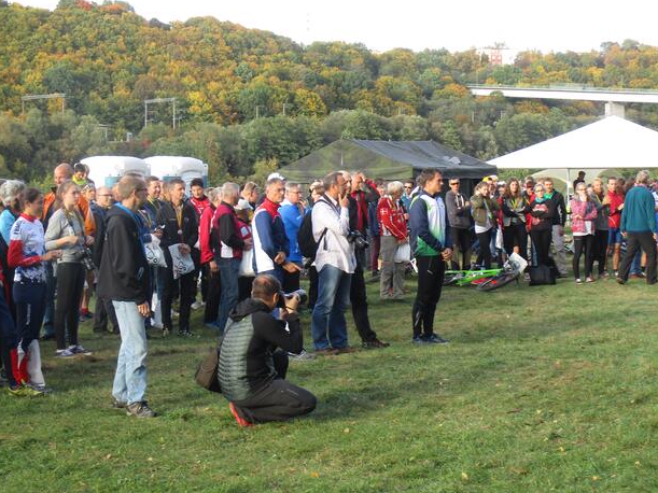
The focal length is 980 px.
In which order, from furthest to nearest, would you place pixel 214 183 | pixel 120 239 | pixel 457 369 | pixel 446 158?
pixel 214 183, pixel 446 158, pixel 457 369, pixel 120 239

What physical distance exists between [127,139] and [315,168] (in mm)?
39493

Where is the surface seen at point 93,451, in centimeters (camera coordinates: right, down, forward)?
(-160, 140, 676)

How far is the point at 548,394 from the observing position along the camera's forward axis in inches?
312

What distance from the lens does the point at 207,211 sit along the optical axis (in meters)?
12.4

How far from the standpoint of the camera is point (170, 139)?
198 ft

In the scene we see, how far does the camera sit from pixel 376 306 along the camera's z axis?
14616 mm

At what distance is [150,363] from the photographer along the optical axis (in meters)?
10.3

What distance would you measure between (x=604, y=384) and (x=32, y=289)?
5047 mm

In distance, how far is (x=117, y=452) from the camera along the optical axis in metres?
6.72

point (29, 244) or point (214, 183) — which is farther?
point (214, 183)

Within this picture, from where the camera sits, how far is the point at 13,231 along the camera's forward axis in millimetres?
8870

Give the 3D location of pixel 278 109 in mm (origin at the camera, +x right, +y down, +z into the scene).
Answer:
(-4022, -10941, 78531)

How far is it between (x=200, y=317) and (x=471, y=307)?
3.95 meters

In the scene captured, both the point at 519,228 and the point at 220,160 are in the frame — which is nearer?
the point at 519,228

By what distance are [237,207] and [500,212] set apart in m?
7.25

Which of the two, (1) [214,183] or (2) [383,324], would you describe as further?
(1) [214,183]

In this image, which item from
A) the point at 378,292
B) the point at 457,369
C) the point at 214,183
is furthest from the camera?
the point at 214,183

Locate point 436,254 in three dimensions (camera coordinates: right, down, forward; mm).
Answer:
(1176, 88, 10683)

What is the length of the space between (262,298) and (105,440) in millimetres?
1532

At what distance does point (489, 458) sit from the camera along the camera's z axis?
6212 mm

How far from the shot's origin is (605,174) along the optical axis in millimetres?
40156

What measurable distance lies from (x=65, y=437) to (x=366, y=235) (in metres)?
9.59
